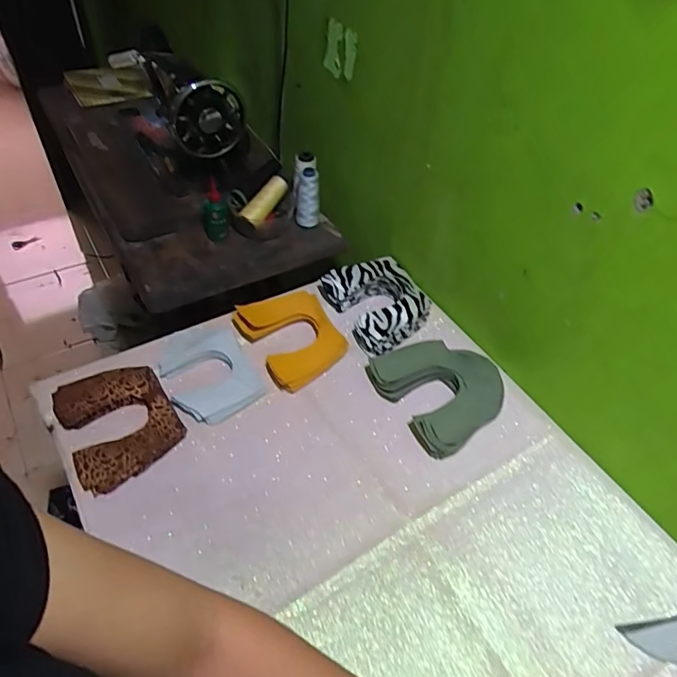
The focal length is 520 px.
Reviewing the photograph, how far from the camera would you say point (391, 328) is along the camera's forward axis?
0.803 m

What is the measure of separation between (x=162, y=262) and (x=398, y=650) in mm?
735

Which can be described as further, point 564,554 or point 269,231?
point 269,231

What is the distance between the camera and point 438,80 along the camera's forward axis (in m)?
0.809

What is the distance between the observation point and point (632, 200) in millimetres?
546

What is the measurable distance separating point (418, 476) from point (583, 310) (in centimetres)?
30.3

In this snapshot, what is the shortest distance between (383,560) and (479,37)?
2.308 ft

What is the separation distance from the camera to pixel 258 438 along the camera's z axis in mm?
704

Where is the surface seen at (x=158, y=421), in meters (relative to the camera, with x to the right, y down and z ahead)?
(-0.237, 0.110, 0.690)

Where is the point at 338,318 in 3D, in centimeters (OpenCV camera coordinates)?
(0.1, -3.3, 87.2)

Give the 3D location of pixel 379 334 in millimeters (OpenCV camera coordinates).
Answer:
(62, -7, 794)

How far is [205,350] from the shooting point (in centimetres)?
77.8

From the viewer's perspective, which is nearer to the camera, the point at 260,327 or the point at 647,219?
the point at 647,219

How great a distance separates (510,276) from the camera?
2.463ft

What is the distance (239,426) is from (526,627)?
0.419 metres

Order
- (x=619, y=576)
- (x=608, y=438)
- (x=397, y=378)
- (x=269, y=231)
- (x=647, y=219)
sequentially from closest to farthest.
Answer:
(x=647, y=219) → (x=619, y=576) → (x=608, y=438) → (x=397, y=378) → (x=269, y=231)

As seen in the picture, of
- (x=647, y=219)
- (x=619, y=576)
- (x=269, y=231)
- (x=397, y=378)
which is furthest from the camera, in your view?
(x=269, y=231)

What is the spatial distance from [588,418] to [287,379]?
1.366 ft

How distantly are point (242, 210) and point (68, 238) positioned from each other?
158.5cm

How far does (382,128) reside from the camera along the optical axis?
1.055 meters

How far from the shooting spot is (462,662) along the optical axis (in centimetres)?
54.5

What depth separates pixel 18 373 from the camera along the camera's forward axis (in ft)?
6.029

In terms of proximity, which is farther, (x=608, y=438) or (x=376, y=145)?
(x=376, y=145)
